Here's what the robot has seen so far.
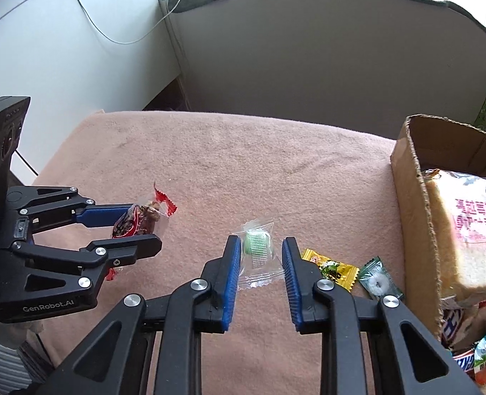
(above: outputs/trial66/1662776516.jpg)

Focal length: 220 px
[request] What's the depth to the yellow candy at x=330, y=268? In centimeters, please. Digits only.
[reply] 15.1
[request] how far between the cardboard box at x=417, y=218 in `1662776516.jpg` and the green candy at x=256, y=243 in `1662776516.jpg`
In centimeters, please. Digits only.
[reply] 11.6
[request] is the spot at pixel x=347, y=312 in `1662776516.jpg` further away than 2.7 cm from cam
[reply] Yes.
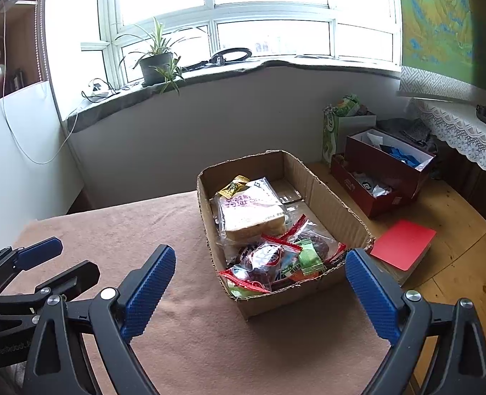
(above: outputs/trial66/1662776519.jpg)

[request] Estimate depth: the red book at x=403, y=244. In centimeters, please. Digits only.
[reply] 47.4
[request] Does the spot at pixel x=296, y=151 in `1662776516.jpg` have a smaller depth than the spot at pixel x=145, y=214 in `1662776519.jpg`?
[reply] Yes.
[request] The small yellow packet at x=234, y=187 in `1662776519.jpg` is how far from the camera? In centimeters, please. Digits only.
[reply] 33.8
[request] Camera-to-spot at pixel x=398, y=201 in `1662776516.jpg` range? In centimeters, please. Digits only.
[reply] 17.4
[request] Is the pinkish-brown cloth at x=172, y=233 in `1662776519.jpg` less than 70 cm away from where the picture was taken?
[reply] Yes.
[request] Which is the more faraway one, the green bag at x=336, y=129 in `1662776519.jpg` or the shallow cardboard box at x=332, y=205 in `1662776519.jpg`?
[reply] green bag
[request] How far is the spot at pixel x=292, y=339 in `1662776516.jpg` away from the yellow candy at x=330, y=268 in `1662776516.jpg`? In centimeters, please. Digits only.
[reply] 6.2
